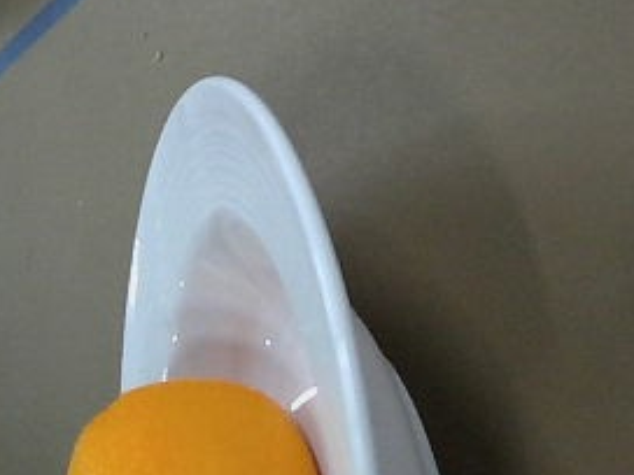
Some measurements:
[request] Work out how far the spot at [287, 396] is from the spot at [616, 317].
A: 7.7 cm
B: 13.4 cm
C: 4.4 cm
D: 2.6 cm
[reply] A
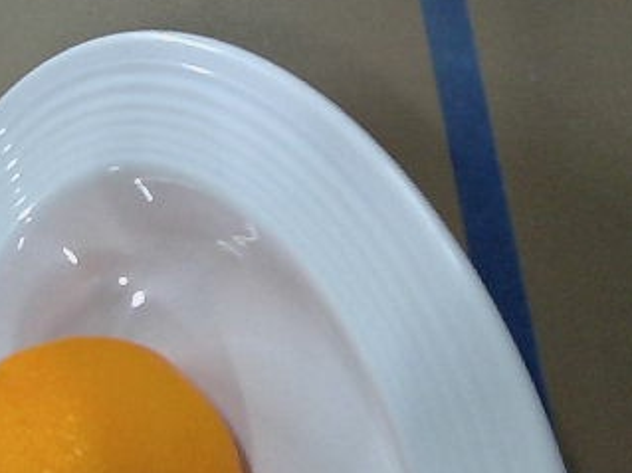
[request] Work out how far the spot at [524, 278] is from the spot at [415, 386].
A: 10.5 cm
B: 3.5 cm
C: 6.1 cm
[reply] B
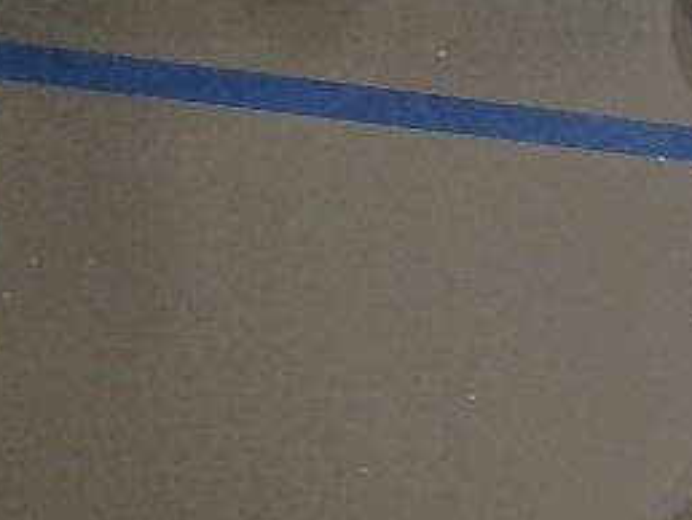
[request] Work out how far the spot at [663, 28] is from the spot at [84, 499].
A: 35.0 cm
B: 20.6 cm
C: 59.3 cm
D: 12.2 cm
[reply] B
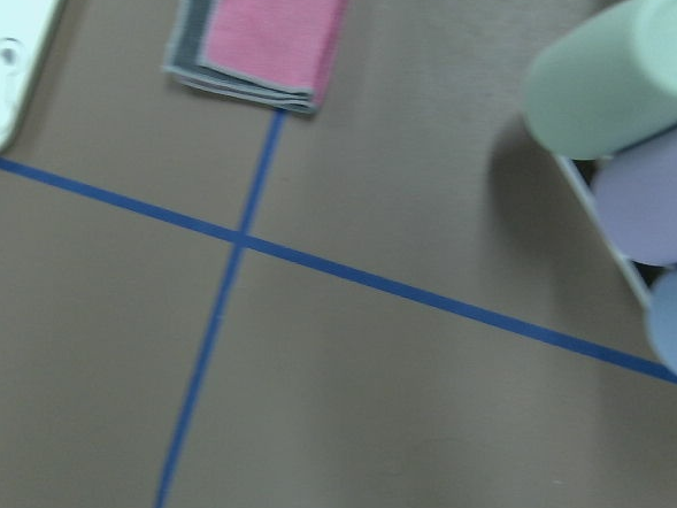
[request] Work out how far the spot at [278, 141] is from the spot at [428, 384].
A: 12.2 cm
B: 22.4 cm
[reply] B
